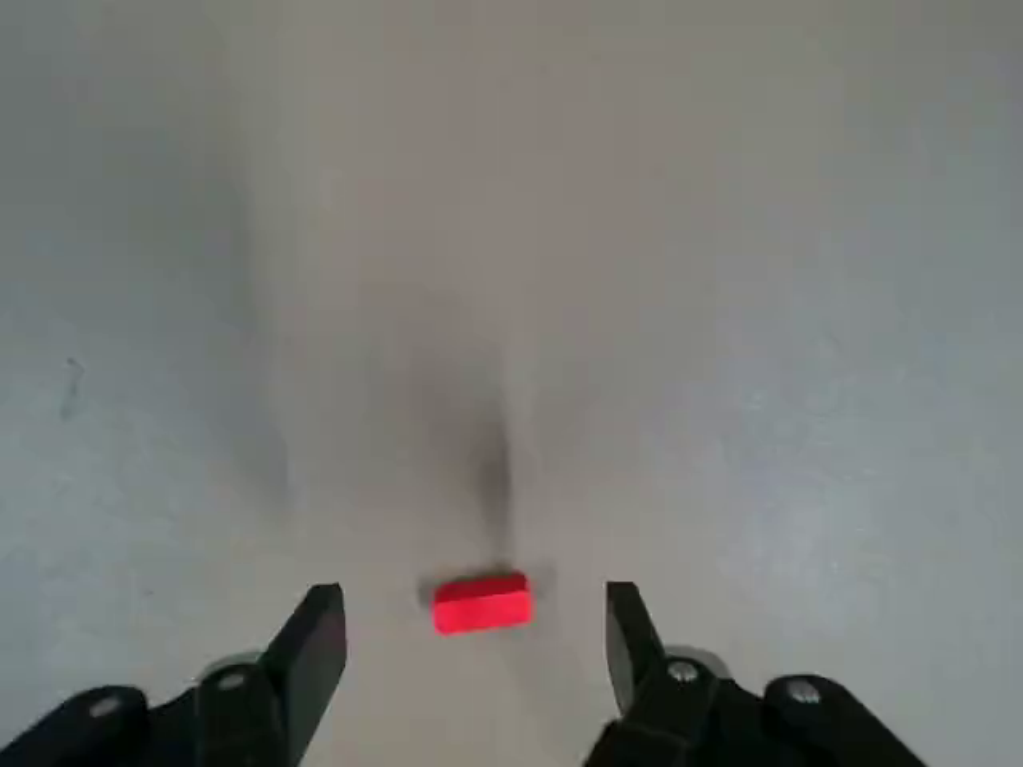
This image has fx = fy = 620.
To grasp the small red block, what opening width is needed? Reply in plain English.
Somewhere near 1.5 cm.

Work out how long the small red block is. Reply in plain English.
Around 3.1 cm long.

